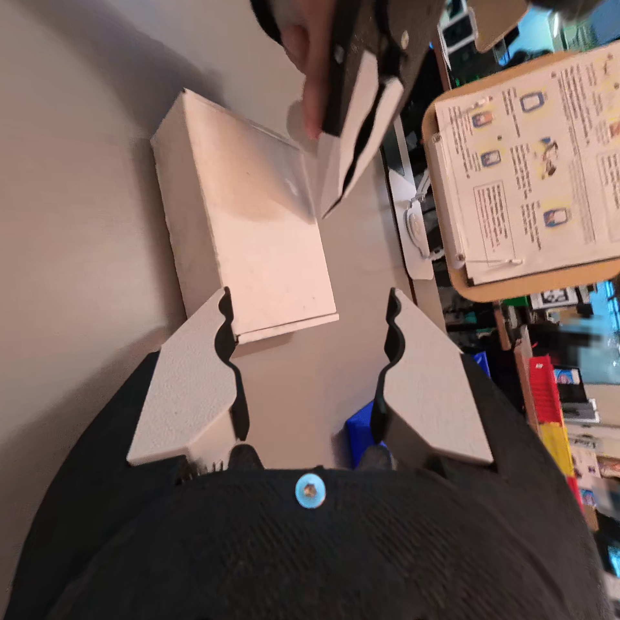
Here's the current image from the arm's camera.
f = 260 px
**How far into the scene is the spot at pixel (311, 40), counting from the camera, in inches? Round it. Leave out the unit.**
6

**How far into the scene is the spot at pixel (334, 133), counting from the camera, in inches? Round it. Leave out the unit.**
6

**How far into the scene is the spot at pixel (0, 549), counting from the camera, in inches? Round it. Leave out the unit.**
4

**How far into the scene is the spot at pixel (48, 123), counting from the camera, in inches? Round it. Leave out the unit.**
6

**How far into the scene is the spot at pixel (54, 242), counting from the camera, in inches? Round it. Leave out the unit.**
6

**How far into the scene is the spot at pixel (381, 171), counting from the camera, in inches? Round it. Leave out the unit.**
20

